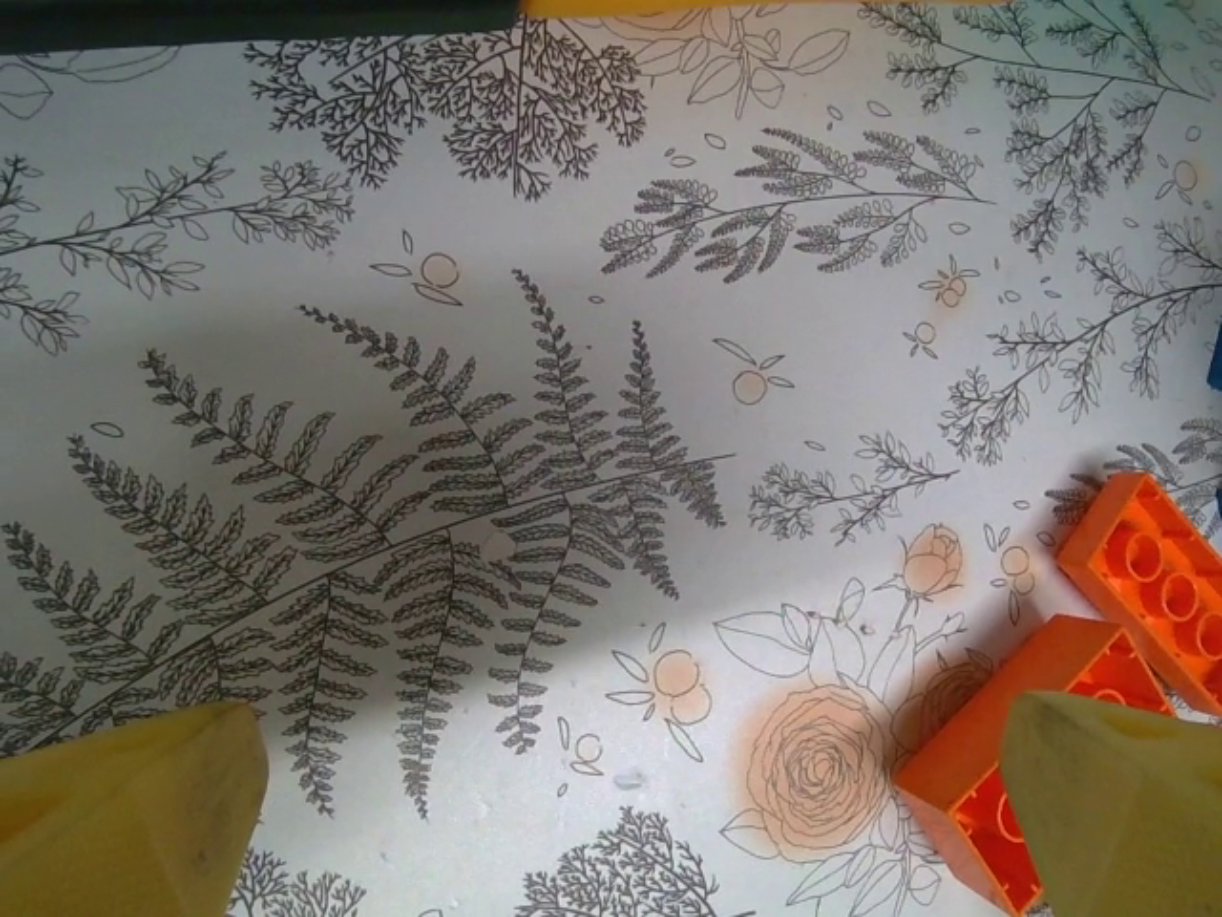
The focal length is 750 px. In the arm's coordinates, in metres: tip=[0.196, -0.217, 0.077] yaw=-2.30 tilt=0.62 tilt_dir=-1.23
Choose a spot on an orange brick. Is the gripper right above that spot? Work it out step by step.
Orange brick: at (951, 788)
Spot straight below the gripper: (529, 650)
Offset right in the image: about 0.090 m
Offset up in the image: about -0.033 m
Image right, in the arm's axes = (cos(yaw), sin(yaw)) = (cos(-2.30), sin(-2.30)) = (-0.666, -0.746)
Image up, in the arm's axes = (-sin(yaw), cos(yaw)) = (0.746, -0.666)
Move = offset right * image right + offset up * image up = 0.090 * (-0.666, -0.746) + (-0.033) * (0.746, -0.666) = (-0.085, -0.045) m
New position = tip + move = (0.196, -0.217) + (-0.085, -0.045) = (0.111, -0.262) m
Distance to move = sqrt((-0.085)^2 + (-0.045)^2) = 0.096 m
Lined up (within 0.02 m)? 0.096 >= 0.02, so no
